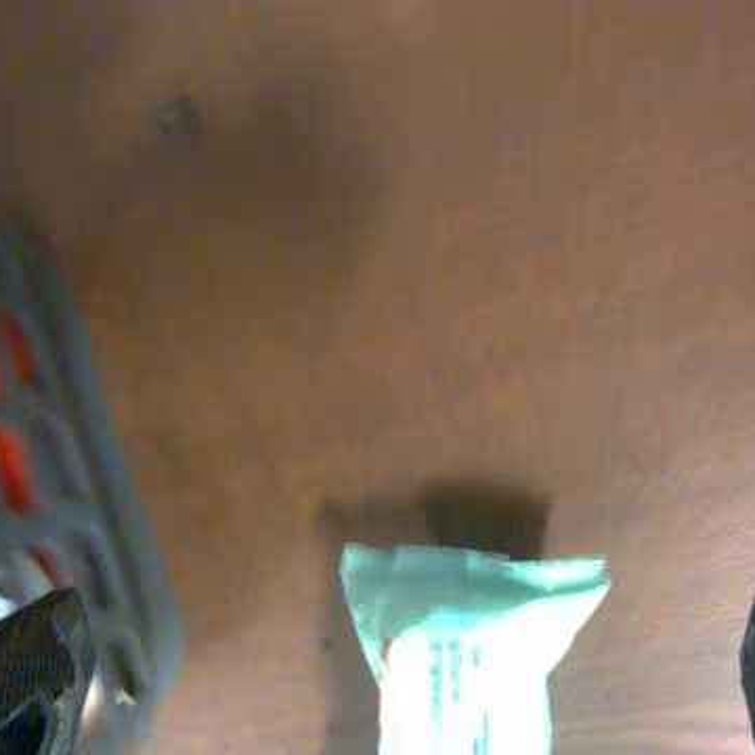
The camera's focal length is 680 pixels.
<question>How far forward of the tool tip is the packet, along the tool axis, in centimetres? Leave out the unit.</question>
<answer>7.8</answer>
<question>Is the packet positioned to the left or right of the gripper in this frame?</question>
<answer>right</answer>
